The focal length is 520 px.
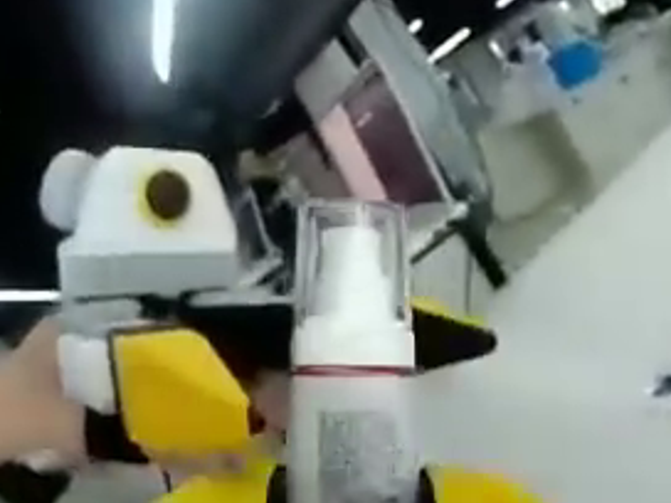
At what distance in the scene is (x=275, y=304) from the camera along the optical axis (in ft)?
0.688

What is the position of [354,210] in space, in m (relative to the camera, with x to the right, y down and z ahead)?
(0.004, -0.010, 0.125)

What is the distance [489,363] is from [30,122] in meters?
3.595

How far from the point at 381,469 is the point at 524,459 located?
0.318m

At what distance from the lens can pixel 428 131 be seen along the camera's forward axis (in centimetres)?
73.3

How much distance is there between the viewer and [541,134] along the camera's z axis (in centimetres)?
322.0

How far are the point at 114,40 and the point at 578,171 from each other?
3062 mm

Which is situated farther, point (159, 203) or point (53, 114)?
point (53, 114)

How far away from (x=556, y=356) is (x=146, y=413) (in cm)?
44.9

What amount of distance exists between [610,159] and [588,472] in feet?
9.308

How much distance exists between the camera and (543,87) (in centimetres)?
302.4

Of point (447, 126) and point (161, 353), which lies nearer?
point (161, 353)

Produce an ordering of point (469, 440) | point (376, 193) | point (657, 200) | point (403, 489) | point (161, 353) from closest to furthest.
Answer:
1. point (403, 489)
2. point (161, 353)
3. point (469, 440)
4. point (657, 200)
5. point (376, 193)

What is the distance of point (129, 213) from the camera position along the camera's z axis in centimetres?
20.4

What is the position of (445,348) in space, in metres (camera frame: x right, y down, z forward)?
(0.038, 0.034, 0.176)

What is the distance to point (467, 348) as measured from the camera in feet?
0.574

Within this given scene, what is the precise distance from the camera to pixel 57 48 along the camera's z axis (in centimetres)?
267.3

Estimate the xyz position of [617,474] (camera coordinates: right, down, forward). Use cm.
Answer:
(18.3, 14.8, 28.5)

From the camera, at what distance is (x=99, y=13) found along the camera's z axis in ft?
8.559

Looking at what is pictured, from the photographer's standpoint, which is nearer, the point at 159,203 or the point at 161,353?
the point at 161,353

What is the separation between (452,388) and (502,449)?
162mm

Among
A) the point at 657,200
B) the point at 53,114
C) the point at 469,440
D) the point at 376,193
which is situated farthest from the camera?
the point at 53,114

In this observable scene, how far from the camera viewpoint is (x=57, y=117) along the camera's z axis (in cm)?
325.3
